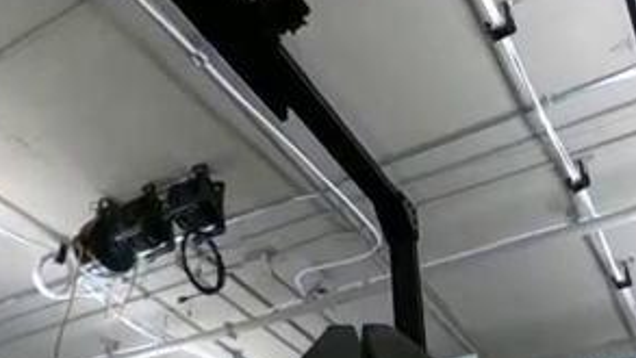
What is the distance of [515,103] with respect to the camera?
2691 millimetres

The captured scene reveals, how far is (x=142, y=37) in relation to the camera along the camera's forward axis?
2408 millimetres

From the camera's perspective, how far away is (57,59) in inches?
97.24

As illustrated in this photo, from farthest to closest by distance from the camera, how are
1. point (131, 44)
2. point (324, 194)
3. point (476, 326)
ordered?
point (476, 326) > point (324, 194) > point (131, 44)

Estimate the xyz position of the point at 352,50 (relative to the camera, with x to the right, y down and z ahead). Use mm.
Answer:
(118, -442, 2491)

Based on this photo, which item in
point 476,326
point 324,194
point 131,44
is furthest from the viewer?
point 476,326

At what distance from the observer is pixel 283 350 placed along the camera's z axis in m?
3.971

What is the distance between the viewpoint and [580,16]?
2.394 meters

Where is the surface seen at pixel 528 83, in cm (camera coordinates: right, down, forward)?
(76.2, -34.2, 260.7)

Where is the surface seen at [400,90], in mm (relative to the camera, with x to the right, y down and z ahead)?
(300, -322, 2623)

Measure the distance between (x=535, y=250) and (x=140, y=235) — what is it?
1.860 meters

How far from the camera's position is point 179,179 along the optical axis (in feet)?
9.712

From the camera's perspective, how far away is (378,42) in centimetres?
245.9

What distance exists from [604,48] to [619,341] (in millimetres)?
2120

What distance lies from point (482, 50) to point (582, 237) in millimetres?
1284

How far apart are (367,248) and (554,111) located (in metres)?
1.080

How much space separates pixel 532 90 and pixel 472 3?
1.548ft

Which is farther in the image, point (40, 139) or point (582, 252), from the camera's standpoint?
point (582, 252)

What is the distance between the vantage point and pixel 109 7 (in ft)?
7.602

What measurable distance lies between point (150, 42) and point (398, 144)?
104.1cm

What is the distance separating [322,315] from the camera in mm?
3726

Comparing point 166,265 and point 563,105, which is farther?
point 166,265

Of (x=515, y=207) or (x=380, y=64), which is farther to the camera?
(x=515, y=207)
